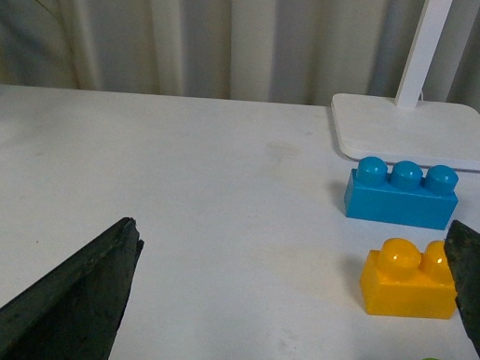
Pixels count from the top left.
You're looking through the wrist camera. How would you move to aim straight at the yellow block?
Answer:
Right by 95 mm, down by 132 mm.
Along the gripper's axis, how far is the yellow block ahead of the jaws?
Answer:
About 100 mm.
